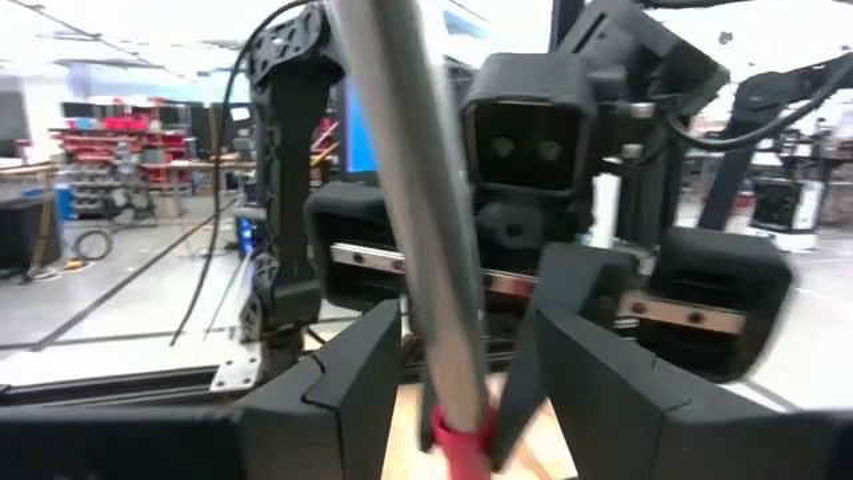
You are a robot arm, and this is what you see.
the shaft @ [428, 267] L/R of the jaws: Left
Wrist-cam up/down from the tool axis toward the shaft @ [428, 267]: Up
